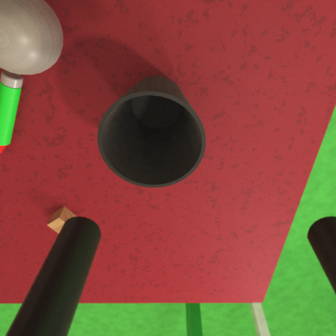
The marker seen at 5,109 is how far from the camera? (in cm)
about 28 centimeters

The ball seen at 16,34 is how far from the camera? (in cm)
about 20 centimeters

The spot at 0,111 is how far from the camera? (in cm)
about 28 centimeters

